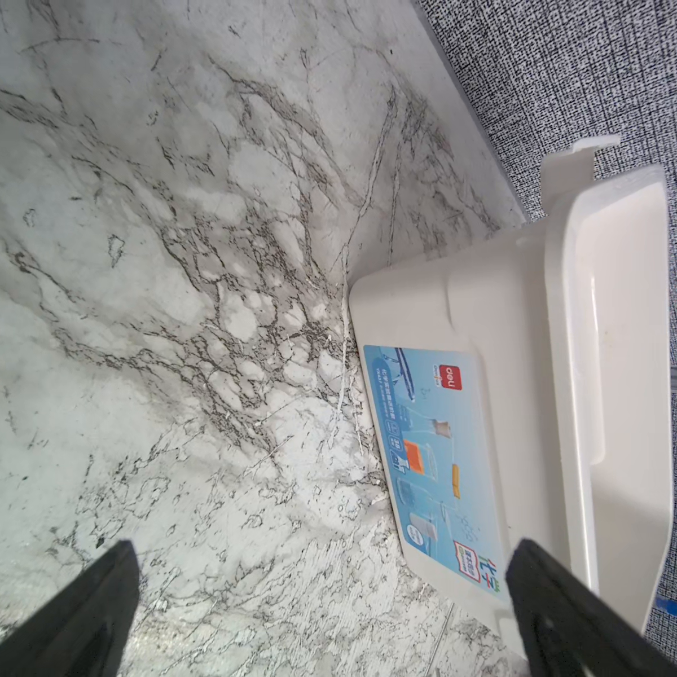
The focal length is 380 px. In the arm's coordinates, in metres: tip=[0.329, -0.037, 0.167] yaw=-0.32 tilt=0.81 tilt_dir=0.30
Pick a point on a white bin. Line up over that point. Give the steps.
White bin: at (511, 339)
Going straight down, the gripper lands at: (136, 436)
Error right in the picture ≈ 0.151 m
Error up in the picture ≈ 0.051 m
Picture right, in the arm's axes = (cos(yaw), sin(yaw)) = (cos(-0.32), sin(-0.32)) = (0.949, -0.315)
Picture up, in the arm's axes = (-sin(yaw), cos(yaw)) = (0.315, 0.949)
Move = error right * picture right + error up * picture up = 0.151 * (0.949, -0.315) + 0.051 * (0.315, 0.949) = (0.159, 0.001) m
Target = tip + move = (0.329, -0.037) + (0.159, 0.001) = (0.488, -0.036) m
Length of the move = sqrt(0.159^2 + 0.001^2) = 0.159 m
Lined up to begin with (within 0.02 m)? 0.159 >= 0.02, so no
